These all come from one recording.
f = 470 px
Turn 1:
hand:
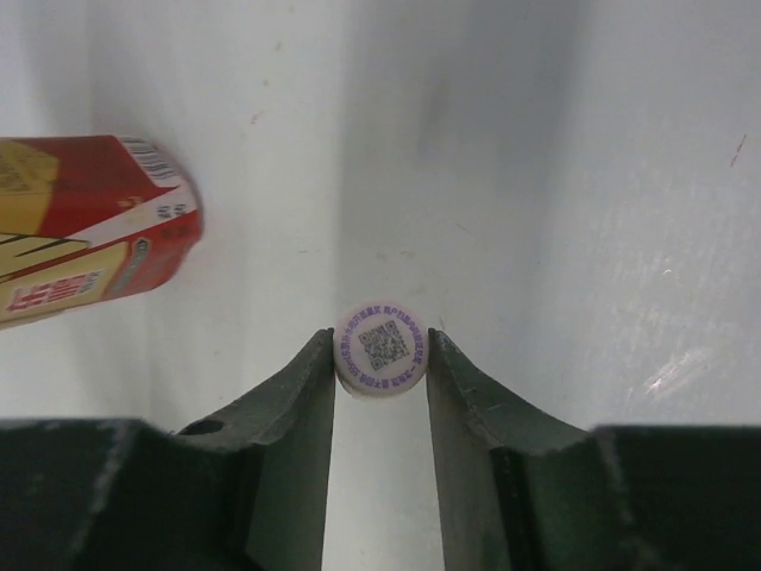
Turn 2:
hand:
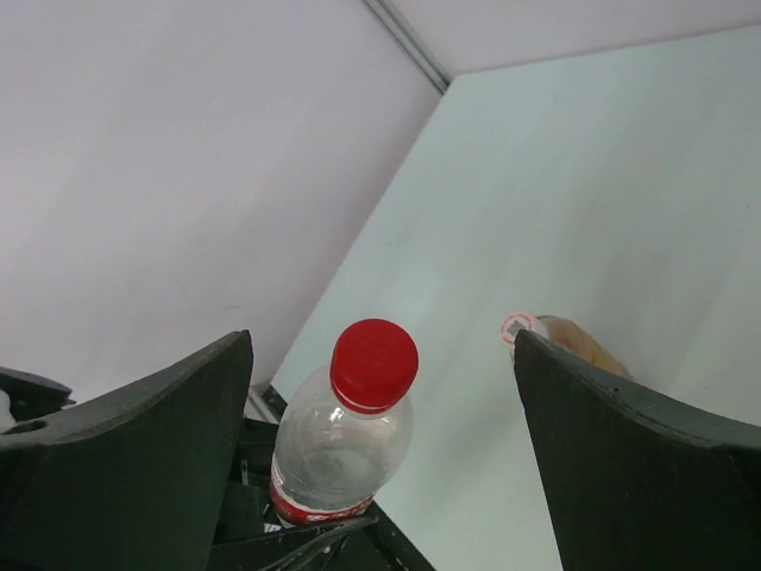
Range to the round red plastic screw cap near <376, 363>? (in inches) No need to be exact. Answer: About 6 inches.
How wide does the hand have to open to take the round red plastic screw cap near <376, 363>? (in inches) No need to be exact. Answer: Probably around 1 inch.
